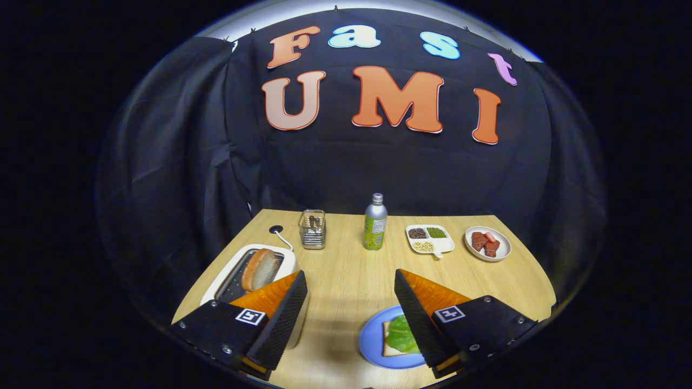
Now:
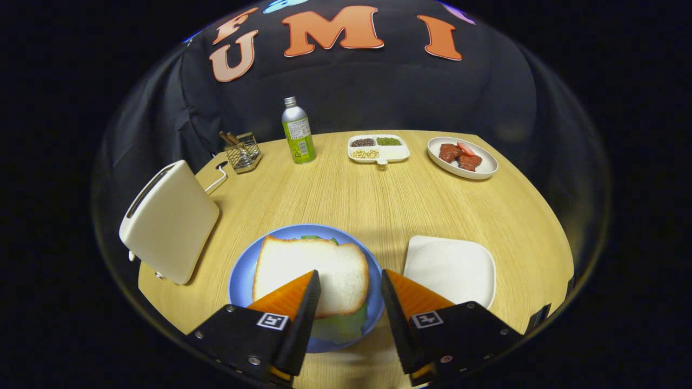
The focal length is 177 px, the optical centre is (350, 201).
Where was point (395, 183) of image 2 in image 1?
[447, 270]
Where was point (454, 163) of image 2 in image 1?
[482, 250]
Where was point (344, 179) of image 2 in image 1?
[413, 268]
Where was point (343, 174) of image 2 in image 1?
[410, 263]
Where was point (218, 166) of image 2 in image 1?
[273, 230]
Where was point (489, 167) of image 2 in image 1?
[505, 249]
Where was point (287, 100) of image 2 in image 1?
[375, 198]
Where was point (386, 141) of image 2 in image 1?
[434, 232]
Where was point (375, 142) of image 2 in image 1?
[427, 234]
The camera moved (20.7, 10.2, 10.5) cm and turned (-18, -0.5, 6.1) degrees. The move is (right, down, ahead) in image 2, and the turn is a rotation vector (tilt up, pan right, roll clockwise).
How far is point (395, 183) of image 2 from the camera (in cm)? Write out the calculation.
Match in image 1: (447, 270)
Lens distortion: too large to triangulate
Estimated depth ≈ 35.6 cm
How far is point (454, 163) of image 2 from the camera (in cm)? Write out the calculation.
Match in image 1: (482, 250)
Lens distortion: too large to triangulate
Estimated depth ≈ 39.7 cm
